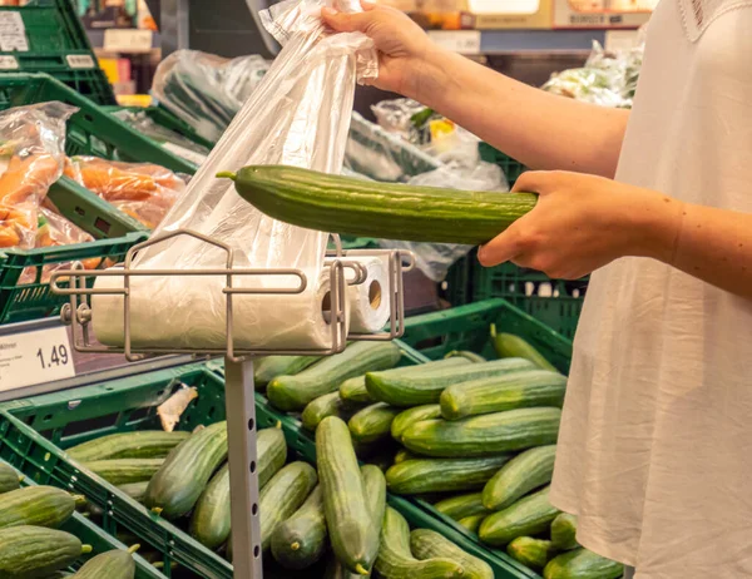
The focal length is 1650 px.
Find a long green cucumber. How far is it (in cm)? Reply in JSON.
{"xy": [377, 206], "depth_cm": 161.6}
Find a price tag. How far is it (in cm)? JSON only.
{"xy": [458, 40], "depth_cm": 379.0}
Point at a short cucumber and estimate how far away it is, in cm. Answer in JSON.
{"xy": [434, 381], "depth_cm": 238.6}
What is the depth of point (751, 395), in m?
1.711
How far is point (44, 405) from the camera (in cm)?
215.4
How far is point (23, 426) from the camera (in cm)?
208.3
